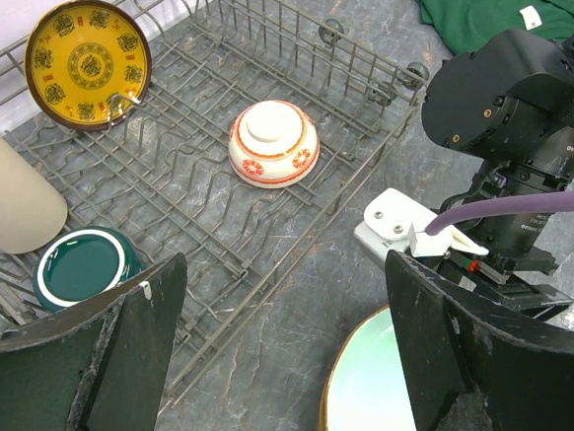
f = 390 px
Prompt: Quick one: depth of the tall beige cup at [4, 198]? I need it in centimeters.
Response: 35.3cm, roughly.

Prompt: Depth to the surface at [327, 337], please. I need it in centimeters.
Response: The camera is 39.3cm from the surface at [327, 337].

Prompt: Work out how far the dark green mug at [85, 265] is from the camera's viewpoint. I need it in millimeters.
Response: Somewhere near 326mm.

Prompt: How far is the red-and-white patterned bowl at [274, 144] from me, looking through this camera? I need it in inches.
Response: The depth is 16.9in.

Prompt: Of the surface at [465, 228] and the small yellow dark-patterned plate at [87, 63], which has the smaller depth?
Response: Looks like the surface at [465, 228].

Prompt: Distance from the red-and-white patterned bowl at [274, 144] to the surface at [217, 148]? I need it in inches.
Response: I get 4.0in.

